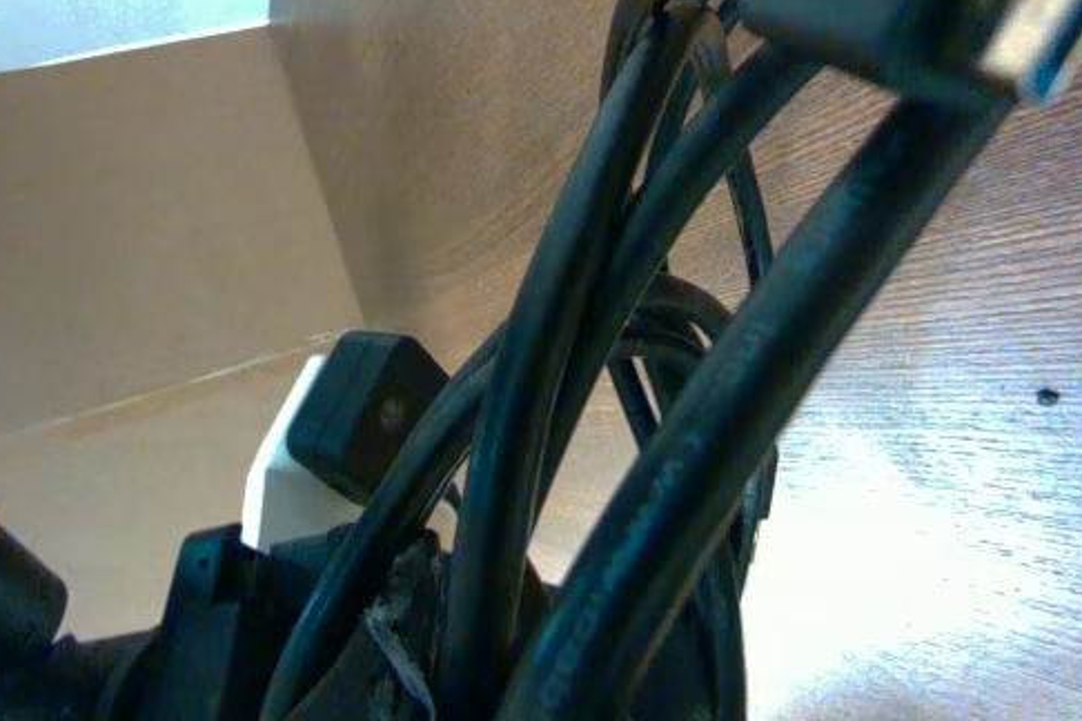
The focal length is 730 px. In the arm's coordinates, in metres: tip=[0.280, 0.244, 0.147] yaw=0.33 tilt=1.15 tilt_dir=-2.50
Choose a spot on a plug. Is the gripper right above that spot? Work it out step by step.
Plug: pixel (951, 7)
Going straight down, the gripper lands: right of the image
Gap right in the image ~ 0.010 m (measured in the arm's xy plane; from this camera angle, the point appears left of the landing spot)
Gap up in the image ~ 0.072 m
Image right, in the arm's axes = (cos(yaw), sin(yaw)) = (cos(0.33), sin(0.33)) = (0.946, 0.324)
Image up, in the arm's axes = (-sin(yaw), cos(yaw)) = (-0.324, 0.946)
Move = gap right * image right + gap up * image up = 0.010 * (0.946, 0.324) + 0.072 * (-0.324, 0.946) = (-0.014, 0.071) m
Goal = tip + move = (0.280, 0.244) + (-0.014, 0.071) = (0.266, 0.315) m
Length of the move = sqrt((-0.014)**2 + 0.071**2) = 0.072 m
Lined up (within 0.02 m)? 0.072 >= 0.02, so no
